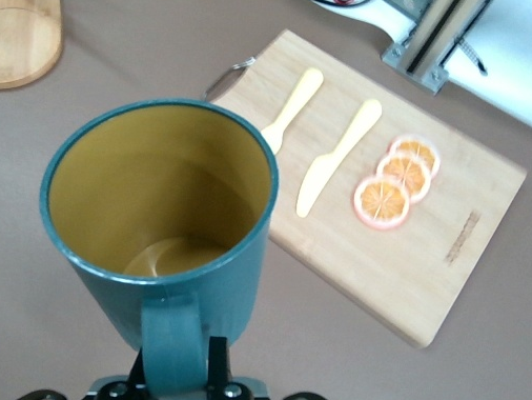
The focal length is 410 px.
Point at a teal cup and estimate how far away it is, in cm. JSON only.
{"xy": [159, 192], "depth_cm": 18.3}
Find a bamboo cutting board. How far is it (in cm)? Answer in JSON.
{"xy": [407, 273], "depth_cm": 40.3}
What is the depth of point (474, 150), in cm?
46.4
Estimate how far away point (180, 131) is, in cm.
15.9
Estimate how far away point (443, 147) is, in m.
0.46
